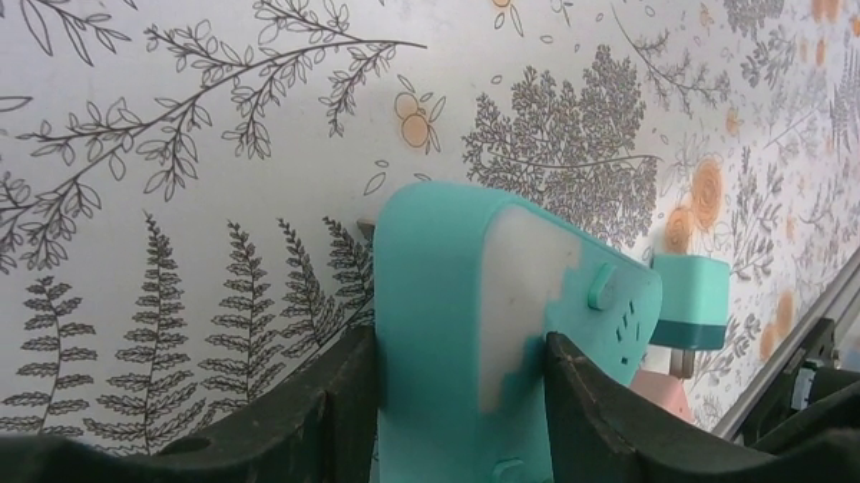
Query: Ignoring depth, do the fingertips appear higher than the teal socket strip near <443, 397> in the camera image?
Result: Yes.
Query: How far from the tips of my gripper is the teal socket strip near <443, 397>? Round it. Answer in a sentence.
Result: Distance from the claw tips to the teal socket strip near <443, 397> is estimated at 2 centimeters.
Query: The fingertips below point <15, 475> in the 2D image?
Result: No.
